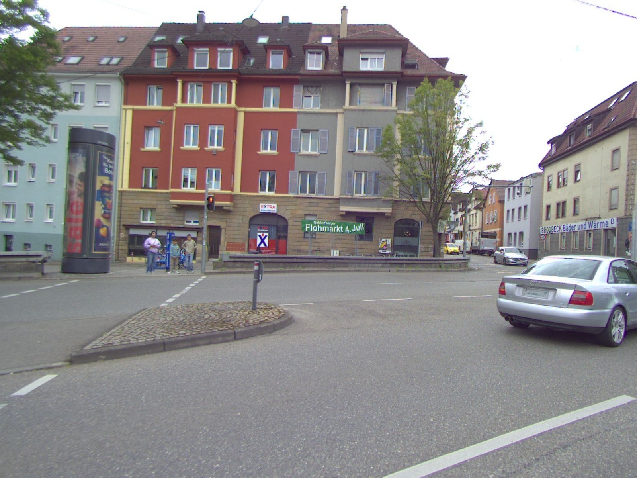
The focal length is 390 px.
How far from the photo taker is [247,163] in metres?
31.7

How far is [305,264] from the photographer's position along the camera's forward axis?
703 inches

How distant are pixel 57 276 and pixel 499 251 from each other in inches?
1267

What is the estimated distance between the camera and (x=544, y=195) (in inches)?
1754

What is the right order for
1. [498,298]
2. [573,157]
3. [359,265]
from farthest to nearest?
[573,157] → [359,265] → [498,298]

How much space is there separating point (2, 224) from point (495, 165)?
3898cm

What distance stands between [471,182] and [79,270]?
22140 mm

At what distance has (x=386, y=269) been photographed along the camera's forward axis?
63.5 feet

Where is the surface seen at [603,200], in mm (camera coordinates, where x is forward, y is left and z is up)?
(33186, -24640, 3166)

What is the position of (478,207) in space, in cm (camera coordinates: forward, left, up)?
(7091, -2935, 548)

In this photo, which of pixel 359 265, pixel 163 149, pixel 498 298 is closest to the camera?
pixel 498 298

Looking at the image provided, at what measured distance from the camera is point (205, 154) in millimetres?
31259

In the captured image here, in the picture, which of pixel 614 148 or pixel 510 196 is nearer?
pixel 614 148

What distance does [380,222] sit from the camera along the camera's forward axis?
30407 mm

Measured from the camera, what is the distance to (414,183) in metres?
30.3

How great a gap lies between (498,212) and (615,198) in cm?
2858

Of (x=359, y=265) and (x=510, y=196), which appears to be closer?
(x=359, y=265)

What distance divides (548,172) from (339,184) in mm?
28305

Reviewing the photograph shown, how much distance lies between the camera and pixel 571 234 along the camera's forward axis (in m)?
38.5

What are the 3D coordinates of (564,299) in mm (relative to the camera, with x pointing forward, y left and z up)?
(5670, -3634, -853)

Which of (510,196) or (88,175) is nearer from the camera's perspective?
(88,175)

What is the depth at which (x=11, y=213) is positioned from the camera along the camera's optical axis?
112ft

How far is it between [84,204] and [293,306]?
9.30 meters
